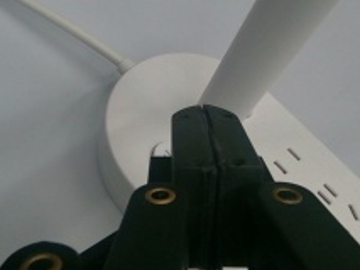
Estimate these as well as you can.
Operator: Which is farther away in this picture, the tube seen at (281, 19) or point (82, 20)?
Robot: point (82, 20)
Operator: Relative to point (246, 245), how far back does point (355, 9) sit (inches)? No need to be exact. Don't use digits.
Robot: ten inches
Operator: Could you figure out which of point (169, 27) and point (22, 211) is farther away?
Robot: point (169, 27)
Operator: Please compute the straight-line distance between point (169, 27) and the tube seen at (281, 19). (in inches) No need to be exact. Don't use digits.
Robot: six inches
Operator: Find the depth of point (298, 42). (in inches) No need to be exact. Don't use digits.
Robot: five inches
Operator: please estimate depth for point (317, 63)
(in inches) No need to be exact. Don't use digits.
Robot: eleven inches
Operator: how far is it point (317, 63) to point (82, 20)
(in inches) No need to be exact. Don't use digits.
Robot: seven inches
